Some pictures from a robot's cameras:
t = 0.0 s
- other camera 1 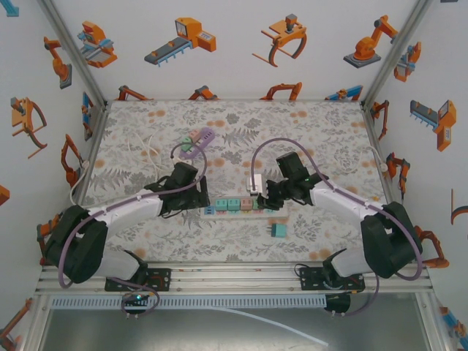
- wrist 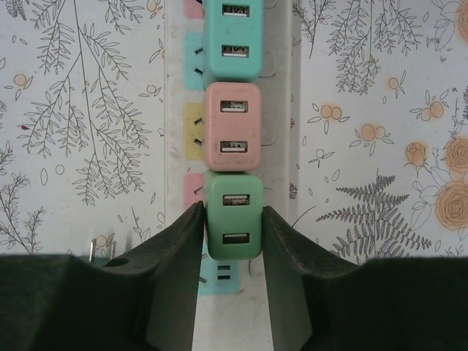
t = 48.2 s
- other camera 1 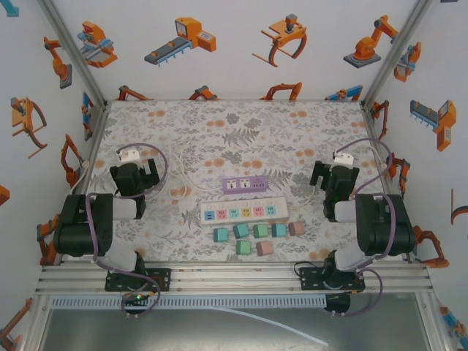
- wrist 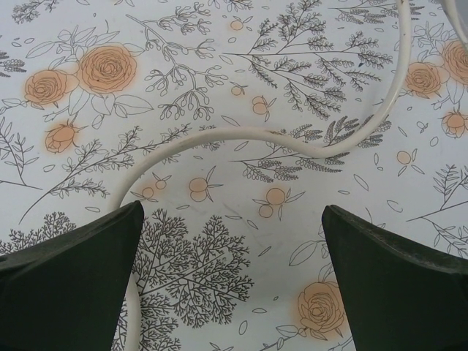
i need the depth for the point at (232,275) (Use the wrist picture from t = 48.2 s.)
~16.2 cm.
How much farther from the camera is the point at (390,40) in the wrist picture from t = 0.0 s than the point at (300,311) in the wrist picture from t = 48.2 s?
5.9 cm.
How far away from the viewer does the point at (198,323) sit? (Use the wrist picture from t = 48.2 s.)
~15.5 cm.
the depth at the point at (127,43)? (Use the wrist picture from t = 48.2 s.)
~20.2 cm.
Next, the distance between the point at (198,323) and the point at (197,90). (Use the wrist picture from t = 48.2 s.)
~14.3 cm.
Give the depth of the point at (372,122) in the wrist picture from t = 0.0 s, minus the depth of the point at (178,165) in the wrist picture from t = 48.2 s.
4.0 cm.
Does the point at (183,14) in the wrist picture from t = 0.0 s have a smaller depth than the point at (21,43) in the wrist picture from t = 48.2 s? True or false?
True.
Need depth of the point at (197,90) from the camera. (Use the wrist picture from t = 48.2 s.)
~19.4 cm.
